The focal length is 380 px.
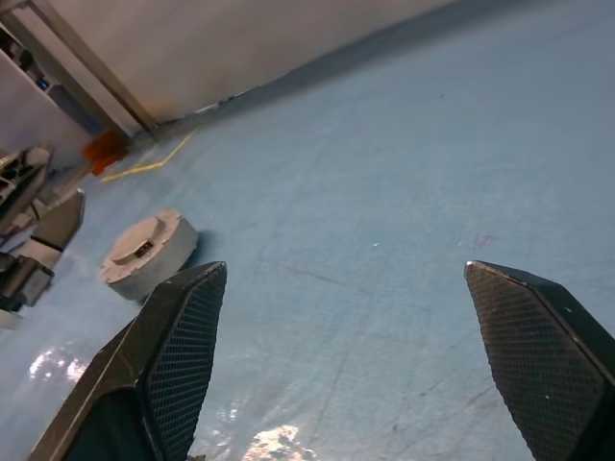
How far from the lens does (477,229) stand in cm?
20.8

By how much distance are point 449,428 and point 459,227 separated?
109mm

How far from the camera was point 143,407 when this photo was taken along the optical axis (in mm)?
60

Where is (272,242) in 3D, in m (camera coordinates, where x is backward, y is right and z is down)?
(-0.303, -0.024, 0.009)

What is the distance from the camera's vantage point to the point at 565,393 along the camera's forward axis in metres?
0.065

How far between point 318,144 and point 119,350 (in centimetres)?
34.4

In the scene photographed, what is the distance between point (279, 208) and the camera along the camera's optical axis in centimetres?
33.7

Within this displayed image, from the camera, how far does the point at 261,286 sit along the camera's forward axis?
27.0 cm

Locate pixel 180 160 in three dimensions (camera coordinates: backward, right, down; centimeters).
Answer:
(-60.9, -19.6, -11.3)

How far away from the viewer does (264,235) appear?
31.7cm

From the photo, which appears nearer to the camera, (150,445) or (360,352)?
(150,445)

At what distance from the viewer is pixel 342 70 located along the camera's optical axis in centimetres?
49.7

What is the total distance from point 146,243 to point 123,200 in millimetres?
343

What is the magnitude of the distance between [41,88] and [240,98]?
0.611 meters

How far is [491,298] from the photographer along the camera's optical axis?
0.090m

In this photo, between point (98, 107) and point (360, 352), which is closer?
point (360, 352)

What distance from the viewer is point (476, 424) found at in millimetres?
143

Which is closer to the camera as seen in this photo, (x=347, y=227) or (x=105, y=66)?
(x=347, y=227)

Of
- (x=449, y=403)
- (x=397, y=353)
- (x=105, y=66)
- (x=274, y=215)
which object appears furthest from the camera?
(x=105, y=66)

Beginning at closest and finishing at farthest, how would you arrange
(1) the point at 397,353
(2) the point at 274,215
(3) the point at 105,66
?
(1) the point at 397,353, (2) the point at 274,215, (3) the point at 105,66

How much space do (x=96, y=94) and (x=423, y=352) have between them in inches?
36.35

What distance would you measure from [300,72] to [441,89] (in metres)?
0.305

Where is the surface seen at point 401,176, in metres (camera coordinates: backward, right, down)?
(-0.278, 0.072, -0.040)
